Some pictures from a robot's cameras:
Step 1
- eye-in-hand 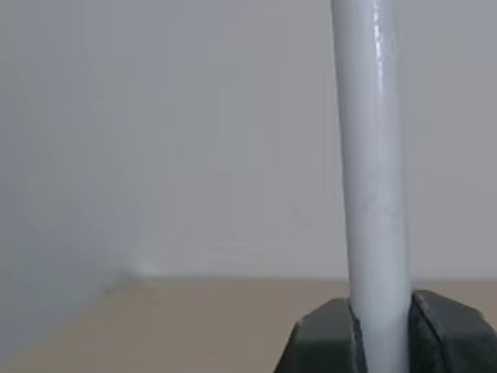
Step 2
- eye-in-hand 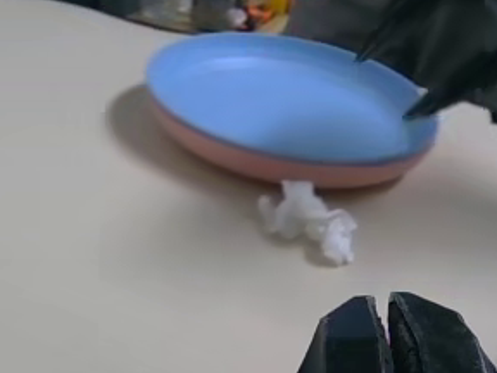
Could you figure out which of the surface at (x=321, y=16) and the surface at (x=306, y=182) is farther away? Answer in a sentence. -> Measured from the camera, the farther of the surface at (x=321, y=16) and the surface at (x=306, y=182) is the surface at (x=321, y=16).
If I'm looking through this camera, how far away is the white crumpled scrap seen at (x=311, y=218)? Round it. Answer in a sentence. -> The camera is separated from the white crumpled scrap seen at (x=311, y=218) by 34 cm.
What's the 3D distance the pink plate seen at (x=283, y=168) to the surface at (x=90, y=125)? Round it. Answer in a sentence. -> From the pink plate seen at (x=283, y=168) to the surface at (x=90, y=125) it is 13 cm.
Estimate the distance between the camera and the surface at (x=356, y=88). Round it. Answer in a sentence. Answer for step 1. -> The surface at (x=356, y=88) sits 9 cm from the camera.
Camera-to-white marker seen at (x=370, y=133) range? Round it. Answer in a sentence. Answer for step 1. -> Judging by eye, the white marker seen at (x=370, y=133) is 9 cm from the camera.
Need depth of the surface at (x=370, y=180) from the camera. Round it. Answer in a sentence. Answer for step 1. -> The z-distance from the camera to the surface at (x=370, y=180) is 9 cm.
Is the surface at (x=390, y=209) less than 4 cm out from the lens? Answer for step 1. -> Nope.
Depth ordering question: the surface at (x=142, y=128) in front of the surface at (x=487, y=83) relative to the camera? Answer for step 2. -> Nope.
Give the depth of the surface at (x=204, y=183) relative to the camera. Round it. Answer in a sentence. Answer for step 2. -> The surface at (x=204, y=183) appears at a camera distance of 38 cm.
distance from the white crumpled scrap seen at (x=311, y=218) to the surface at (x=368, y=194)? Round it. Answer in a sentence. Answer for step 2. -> The direct distance between the white crumpled scrap seen at (x=311, y=218) and the surface at (x=368, y=194) works out to 7 cm.
